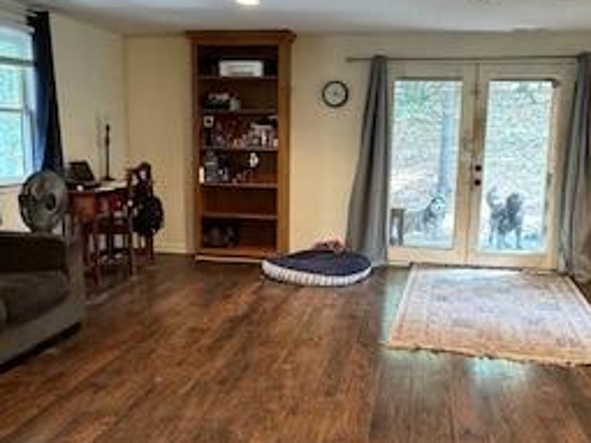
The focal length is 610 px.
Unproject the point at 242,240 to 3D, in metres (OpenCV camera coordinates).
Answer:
(-0.54, 0.20, 6.33)

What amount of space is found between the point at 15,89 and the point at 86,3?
0.89m

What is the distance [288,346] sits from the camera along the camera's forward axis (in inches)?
142

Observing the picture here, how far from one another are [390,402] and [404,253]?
3243 mm

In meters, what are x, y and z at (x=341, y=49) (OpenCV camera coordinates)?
(0.45, -1.63, 5.82)

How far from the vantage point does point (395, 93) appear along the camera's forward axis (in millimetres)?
5790

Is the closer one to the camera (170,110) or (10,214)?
(10,214)

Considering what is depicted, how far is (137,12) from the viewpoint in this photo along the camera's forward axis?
15.9 feet

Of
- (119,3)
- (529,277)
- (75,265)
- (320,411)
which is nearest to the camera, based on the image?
(320,411)

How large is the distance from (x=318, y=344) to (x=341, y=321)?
0.51 metres

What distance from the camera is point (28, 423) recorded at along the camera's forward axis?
8.63ft

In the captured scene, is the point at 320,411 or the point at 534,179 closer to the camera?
the point at 320,411

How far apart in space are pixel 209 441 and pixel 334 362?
1049 mm

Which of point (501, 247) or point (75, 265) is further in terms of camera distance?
point (501, 247)

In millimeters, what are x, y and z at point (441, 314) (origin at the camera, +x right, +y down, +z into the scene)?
(1044, 662, 4258)

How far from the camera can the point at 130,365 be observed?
329 centimetres

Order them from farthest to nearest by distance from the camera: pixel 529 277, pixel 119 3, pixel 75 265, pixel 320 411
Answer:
pixel 529 277
pixel 119 3
pixel 75 265
pixel 320 411

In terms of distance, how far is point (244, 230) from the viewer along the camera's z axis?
20.9ft

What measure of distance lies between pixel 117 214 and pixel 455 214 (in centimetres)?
314

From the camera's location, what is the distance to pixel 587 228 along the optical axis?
5.40 m

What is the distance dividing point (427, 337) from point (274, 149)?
9.13 ft

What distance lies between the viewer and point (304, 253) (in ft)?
18.9

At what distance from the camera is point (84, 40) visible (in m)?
5.51
